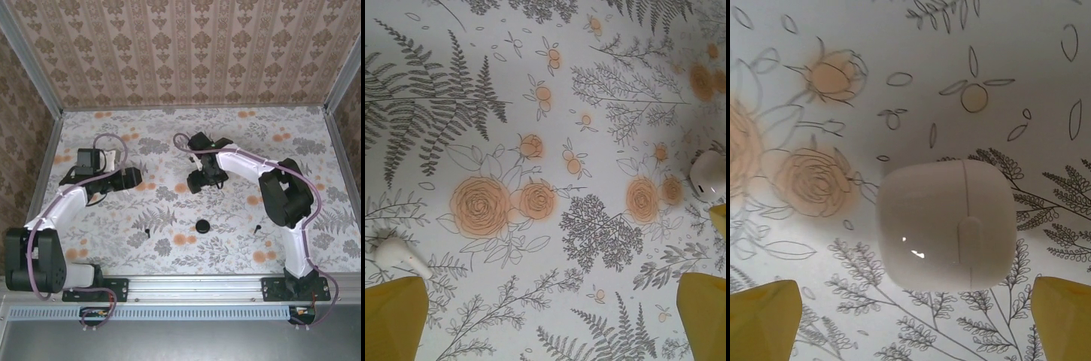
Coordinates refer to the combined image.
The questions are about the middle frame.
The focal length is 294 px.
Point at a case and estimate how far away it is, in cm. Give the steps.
Pixel: (710, 175)
Edge pixels: (697, 158), (724, 192)
Size in pixels = sqrt((724 - 697)^2 + (192 - 158)^2) = 43 px
True size ≈ 4.3 cm
Depth = focal length * true size / size in pixels = 294 * 4.3 / 43 = 29.4 cm
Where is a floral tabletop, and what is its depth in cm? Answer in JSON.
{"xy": [604, 113], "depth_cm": 25.5}
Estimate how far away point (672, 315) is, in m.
0.263
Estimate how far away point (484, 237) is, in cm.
19.1
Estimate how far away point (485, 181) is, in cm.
19.6
